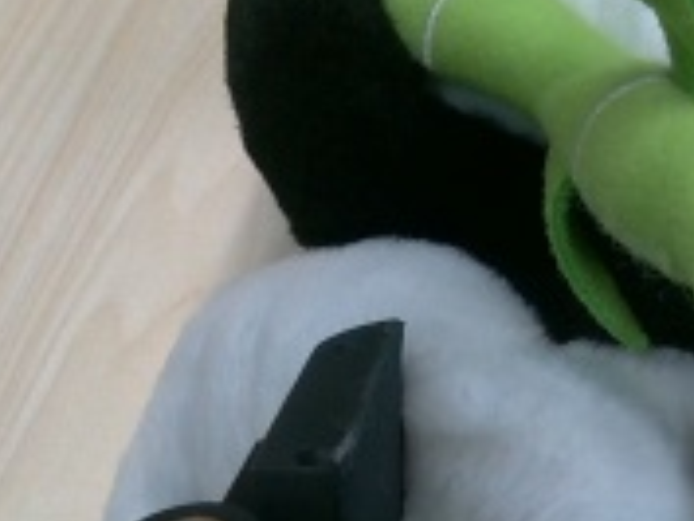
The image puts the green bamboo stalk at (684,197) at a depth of 0.078 m.
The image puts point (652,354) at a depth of 0.098 m.
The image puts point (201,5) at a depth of 0.259 m.
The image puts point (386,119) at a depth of 0.116 m.
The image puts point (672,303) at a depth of 0.094 m.
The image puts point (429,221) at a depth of 0.120 m.
